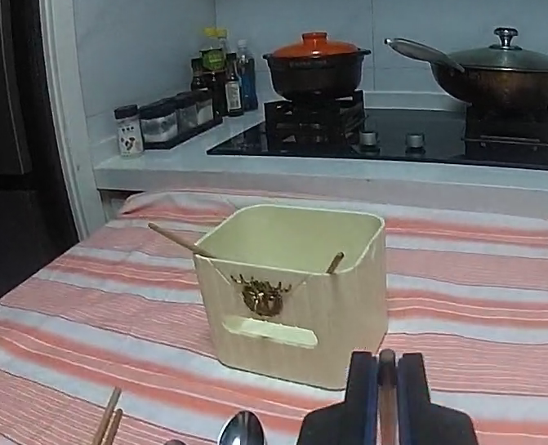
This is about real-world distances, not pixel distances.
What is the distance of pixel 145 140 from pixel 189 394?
0.782 meters

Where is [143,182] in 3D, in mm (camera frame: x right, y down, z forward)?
(-272, -81, 1012)

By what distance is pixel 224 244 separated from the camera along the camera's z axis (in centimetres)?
52.1

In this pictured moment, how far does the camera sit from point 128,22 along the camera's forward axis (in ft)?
3.638

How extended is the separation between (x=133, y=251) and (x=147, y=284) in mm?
115

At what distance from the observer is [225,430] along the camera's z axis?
0.392m

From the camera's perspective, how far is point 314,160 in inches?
36.16

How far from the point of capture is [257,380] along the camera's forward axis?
47.6 cm

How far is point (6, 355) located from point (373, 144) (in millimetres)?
733

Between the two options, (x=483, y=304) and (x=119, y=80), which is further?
(x=119, y=80)

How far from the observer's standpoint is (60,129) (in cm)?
98.8

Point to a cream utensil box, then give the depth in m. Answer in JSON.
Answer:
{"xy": [295, 292], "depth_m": 0.419}

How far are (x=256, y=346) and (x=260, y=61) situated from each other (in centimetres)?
114.1

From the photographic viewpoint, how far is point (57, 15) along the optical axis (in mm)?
906

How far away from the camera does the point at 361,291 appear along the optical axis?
0.428 meters

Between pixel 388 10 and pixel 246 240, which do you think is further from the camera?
pixel 388 10

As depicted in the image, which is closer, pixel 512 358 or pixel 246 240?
pixel 512 358

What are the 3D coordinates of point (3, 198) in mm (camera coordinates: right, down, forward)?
(-715, -63, 1178)
